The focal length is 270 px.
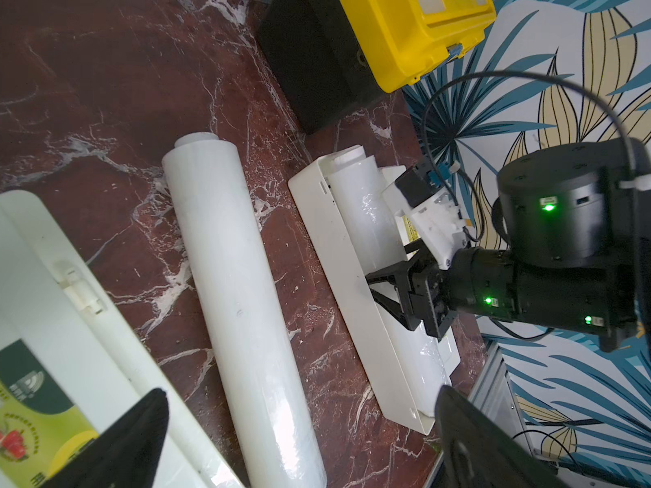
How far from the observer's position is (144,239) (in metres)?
0.231

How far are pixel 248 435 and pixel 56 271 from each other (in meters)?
0.180

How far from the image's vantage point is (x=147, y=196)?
0.237m

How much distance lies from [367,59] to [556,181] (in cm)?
19.2

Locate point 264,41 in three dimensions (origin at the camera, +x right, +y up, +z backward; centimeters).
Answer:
(-7.9, 24.3, -34.2)

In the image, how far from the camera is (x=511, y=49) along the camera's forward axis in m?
0.524

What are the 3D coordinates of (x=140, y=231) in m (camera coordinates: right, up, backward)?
(-0.166, 0.011, -0.229)

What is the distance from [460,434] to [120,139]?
302 mm

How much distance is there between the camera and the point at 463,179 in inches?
25.17

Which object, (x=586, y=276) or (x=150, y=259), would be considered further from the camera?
(x=150, y=259)

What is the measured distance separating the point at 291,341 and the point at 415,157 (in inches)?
17.81

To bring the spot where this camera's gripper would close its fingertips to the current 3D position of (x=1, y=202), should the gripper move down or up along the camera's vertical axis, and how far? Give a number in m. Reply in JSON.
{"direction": "up", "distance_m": 0.070}

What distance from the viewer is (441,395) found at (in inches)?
3.79

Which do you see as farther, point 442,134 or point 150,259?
point 442,134

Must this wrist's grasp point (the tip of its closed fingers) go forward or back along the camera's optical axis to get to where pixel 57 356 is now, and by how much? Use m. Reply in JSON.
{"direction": "forward", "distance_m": 0.028}

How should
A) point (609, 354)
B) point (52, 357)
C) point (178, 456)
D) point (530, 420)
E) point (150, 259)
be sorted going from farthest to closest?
point (530, 420) > point (609, 354) > point (150, 259) > point (178, 456) > point (52, 357)

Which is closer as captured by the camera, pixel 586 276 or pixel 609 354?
pixel 586 276

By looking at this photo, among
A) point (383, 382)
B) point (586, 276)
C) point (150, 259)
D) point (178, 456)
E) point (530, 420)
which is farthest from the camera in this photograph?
point (530, 420)

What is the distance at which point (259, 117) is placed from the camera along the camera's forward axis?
0.339m

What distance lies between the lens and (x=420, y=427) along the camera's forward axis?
1.148ft

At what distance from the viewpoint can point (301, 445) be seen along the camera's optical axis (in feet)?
0.772

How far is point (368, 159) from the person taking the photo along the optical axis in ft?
1.055

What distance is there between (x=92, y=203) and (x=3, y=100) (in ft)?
0.290

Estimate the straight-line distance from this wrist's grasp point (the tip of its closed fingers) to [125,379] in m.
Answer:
0.113

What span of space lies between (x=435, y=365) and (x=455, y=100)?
0.513 m

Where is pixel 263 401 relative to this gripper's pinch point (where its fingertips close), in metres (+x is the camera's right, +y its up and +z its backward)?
(-0.043, -0.072, -0.127)

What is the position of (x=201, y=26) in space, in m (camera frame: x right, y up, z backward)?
(-0.145, 0.236, -0.303)
